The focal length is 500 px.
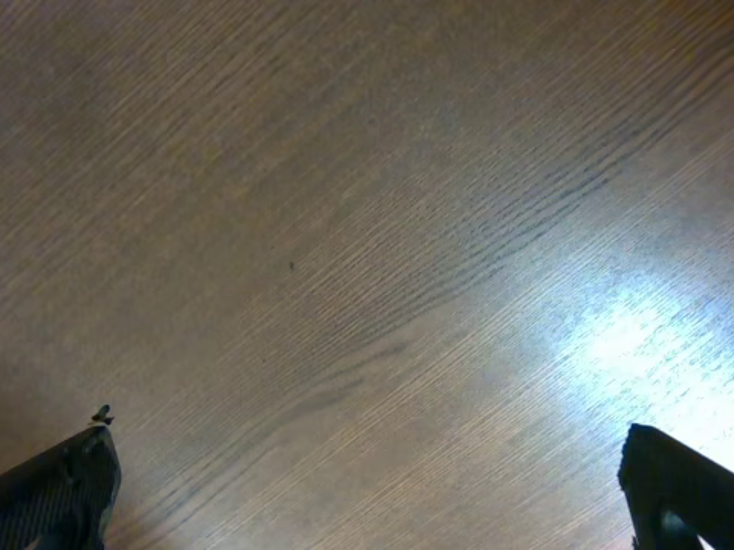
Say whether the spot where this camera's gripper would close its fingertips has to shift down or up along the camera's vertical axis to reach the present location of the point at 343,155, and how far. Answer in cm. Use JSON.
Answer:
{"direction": "up", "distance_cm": 10.2}

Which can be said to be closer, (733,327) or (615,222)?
(615,222)

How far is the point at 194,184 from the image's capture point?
0.904 feet

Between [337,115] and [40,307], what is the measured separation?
205 mm

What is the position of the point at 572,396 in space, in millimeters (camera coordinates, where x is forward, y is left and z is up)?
(324, -134, -79)

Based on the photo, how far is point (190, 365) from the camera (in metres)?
0.30

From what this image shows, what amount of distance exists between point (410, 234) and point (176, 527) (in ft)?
0.81

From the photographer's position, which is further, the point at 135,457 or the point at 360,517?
the point at 360,517

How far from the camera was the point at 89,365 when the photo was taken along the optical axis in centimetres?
29.5

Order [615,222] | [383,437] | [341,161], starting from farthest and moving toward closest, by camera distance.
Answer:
[383,437] > [615,222] > [341,161]

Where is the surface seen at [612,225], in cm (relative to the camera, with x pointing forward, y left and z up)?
(30.0, -14.8, 3.0)

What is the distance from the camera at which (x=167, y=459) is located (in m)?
0.31

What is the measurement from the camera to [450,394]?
317 mm

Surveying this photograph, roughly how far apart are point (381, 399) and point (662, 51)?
261mm

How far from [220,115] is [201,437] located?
197 millimetres

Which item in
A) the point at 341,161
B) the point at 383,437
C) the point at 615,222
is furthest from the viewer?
the point at 383,437

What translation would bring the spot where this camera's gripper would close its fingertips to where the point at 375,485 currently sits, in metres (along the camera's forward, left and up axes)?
(0.233, -0.008, -0.105)

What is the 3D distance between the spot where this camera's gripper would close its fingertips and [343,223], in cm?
20.3

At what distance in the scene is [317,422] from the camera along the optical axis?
315mm

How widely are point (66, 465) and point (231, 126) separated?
0.22m

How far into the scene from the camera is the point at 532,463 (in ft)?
1.10

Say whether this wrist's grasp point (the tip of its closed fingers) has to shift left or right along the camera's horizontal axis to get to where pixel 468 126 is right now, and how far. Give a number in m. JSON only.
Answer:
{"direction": "right", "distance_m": 0.059}

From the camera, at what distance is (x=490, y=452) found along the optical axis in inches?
12.96

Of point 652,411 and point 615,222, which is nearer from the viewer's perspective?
point 615,222

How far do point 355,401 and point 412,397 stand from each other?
36 mm

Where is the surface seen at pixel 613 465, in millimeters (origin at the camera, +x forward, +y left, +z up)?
(339, -168, -130)

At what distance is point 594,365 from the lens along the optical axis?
321mm
